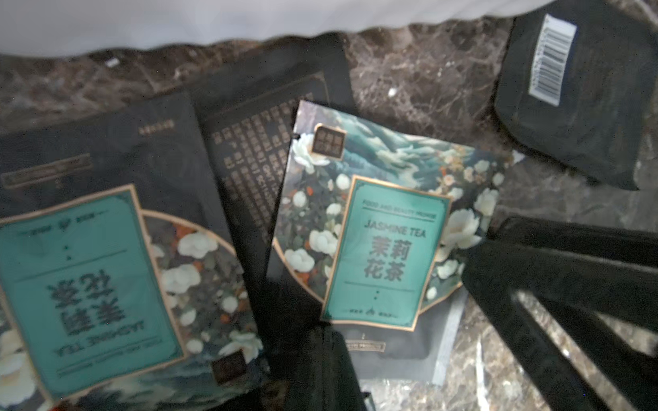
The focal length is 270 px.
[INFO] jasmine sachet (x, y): (383, 249)
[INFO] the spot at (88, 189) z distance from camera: 7 centimeters.
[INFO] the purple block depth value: Can't see any purple block.
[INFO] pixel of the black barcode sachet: (573, 96)
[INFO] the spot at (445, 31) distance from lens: 10 centimeters.
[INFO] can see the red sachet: NO.
